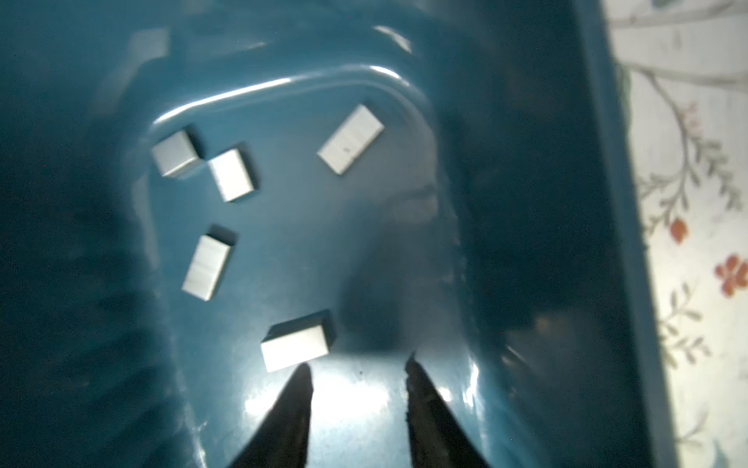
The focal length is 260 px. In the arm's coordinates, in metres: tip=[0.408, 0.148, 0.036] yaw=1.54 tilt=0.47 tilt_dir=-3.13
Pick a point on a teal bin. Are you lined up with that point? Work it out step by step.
Teal bin: pixel (607, 202)
Going straight down, the gripper lands at: (358, 352)
Offset right in the picture ≈ 0.050 m
Offset up in the picture ≈ 0.055 m
Picture right, in the arm's axes = (cos(yaw), sin(yaw)) = (cos(1.54), sin(1.54)) = (0.031, 1.000)
Picture up, in the arm's axes = (-sin(yaw), cos(yaw)) = (-1.000, 0.031)
Move = offset right · picture right + offset up · picture up = 0.050 · (0.031, 1.000) + 0.055 · (-1.000, 0.031) = (-0.053, 0.052) m
New position = tip + move = (0.408, 0.148) + (-0.053, 0.052) = (0.355, 0.200) m
Distance to move = √((-0.053)² + 0.052²) = 0.074 m
Lined up (within 0.02 m)? 0.074 ≥ 0.02, so no
